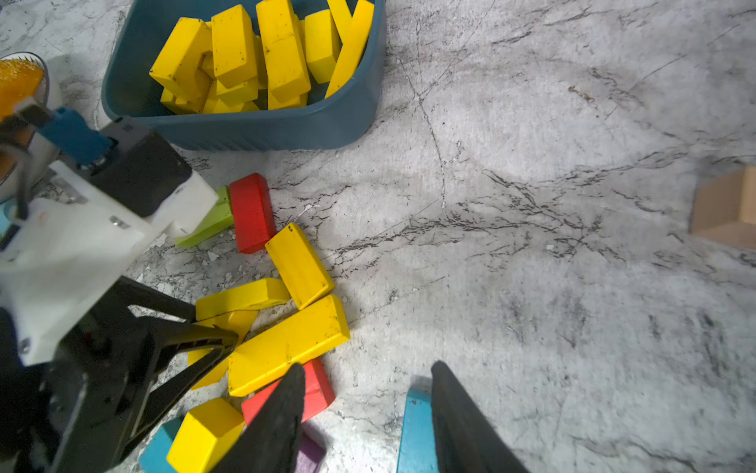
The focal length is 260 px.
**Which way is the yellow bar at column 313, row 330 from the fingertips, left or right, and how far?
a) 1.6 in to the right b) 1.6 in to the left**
b

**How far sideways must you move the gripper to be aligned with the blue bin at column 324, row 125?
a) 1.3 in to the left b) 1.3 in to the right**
a

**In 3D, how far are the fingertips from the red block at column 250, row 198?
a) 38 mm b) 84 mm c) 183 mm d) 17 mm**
c

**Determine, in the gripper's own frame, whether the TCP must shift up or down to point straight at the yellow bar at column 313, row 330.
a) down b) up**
a

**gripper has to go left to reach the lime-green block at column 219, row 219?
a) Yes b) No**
a

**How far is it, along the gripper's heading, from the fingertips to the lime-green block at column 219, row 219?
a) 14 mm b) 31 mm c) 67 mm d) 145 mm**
d

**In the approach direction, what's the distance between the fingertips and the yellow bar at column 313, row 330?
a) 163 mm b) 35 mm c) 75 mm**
c

